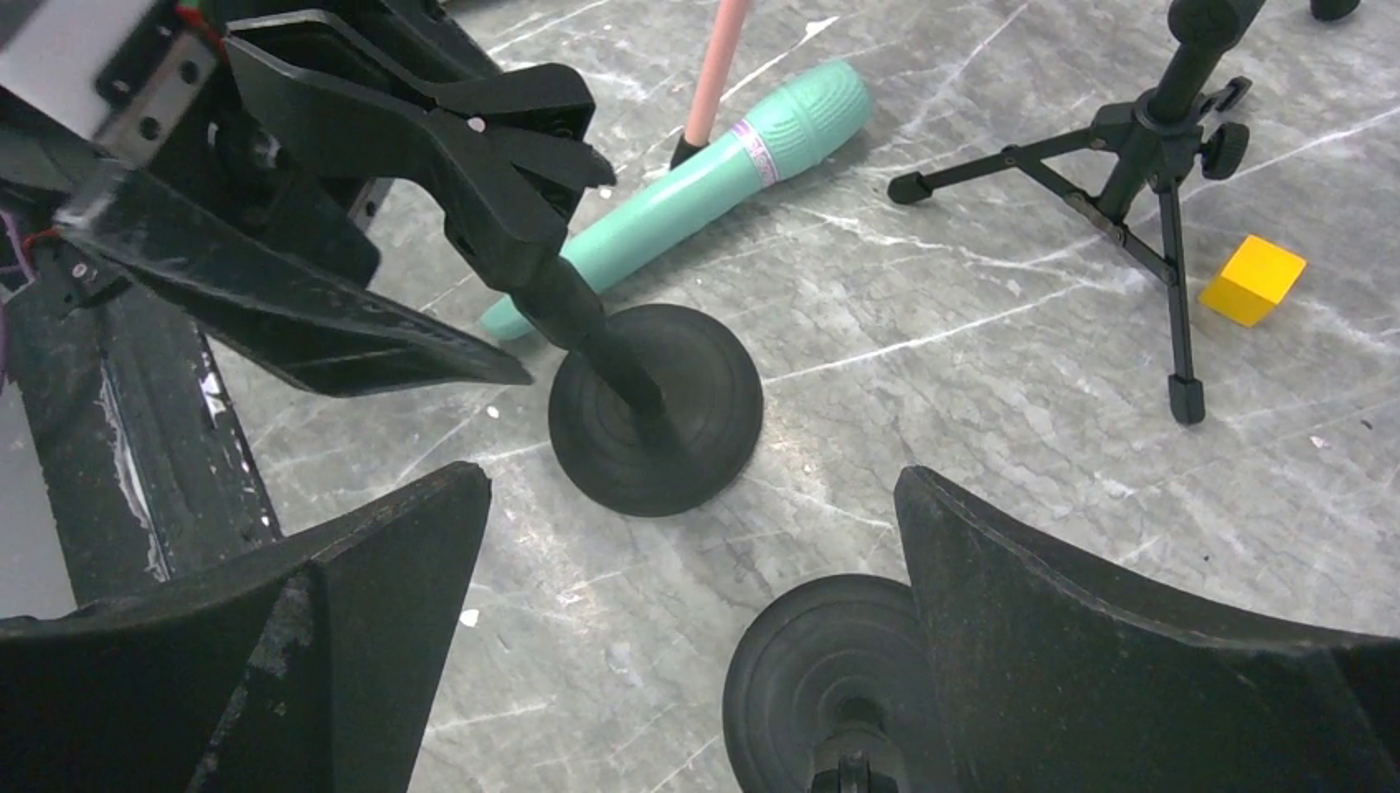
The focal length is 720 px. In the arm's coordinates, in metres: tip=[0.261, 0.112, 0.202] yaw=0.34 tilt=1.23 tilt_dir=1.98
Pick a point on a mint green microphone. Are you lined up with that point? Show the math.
Mint green microphone: at (809, 116)
Spot straight below the gripper: (786, 577)
Error right in the image ≈ 0.023 m
Error up in the image ≈ 0.222 m
Image right, in the arm's axes = (cos(yaw), sin(yaw)) = (cos(0.34), sin(0.34)) = (0.943, 0.333)
Image up, in the arm's axes = (-sin(yaw), cos(yaw)) = (-0.333, 0.943)
Move = error right · image right + error up · image up = 0.023 · (0.943, 0.333) + 0.222 · (-0.333, 0.943) = (-0.052, 0.217) m
Target = tip + move = (0.261, 0.112) + (-0.052, 0.217) = (0.209, 0.329) m
Distance to move = √((-0.052)² + 0.217²) = 0.223 m
Lined up (within 0.02 m)? 0.223 ≥ 0.02, so no
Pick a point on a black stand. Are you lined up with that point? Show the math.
Black stand: at (1149, 131)
Spot straight below the gripper: (786, 577)
Error right in the image ≈ 0.155 m
Error up in the image ≈ 0.155 m
Image right, in the arm's axes = (cos(yaw), sin(yaw)) = (cos(0.34), sin(0.34)) = (0.943, 0.333)
Image up, in the arm's axes = (-sin(yaw), cos(yaw)) = (-0.333, 0.943)
Move = error right · image right + error up · image up = 0.155 · (0.943, 0.333) + 0.155 · (-0.333, 0.943) = (0.095, 0.198) m
Target = tip + move = (0.261, 0.112) + (0.095, 0.198) = (0.356, 0.310) m
Distance to move = √(0.095² + 0.198²) = 0.220 m
Lined up (within 0.02 m)? 0.220 ≥ 0.02, so no
